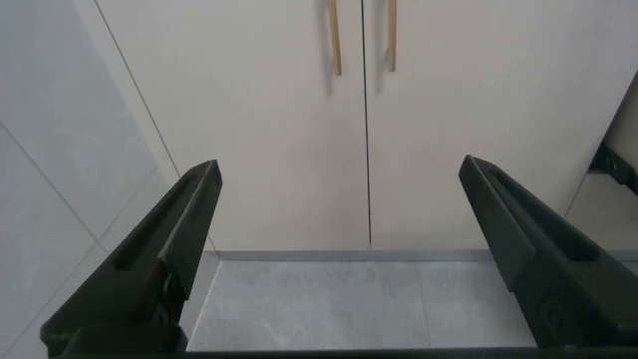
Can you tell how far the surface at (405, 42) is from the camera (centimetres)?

around 49.8 cm

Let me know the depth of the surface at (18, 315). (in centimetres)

around 40.5 cm

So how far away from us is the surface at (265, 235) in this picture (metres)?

around 0.807 m

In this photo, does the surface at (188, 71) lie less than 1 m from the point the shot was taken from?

yes

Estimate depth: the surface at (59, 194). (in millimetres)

around 460 mm

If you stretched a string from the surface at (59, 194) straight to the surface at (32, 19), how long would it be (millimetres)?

around 239 mm

